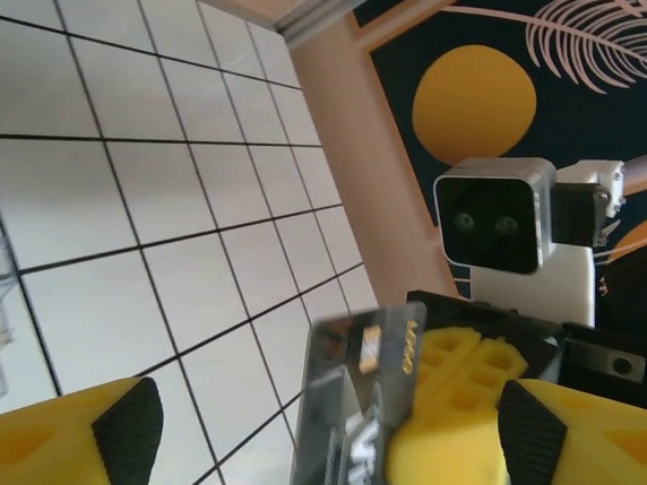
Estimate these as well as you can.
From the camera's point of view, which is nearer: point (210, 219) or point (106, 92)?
point (106, 92)

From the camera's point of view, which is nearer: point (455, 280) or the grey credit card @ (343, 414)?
the grey credit card @ (343, 414)

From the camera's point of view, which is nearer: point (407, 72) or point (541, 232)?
point (541, 232)

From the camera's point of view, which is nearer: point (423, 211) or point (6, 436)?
point (6, 436)

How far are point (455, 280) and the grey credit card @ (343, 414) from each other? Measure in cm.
64.4 cm

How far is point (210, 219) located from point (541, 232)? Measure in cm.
36.2 cm

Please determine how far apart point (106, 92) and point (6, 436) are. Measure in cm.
40.3 cm

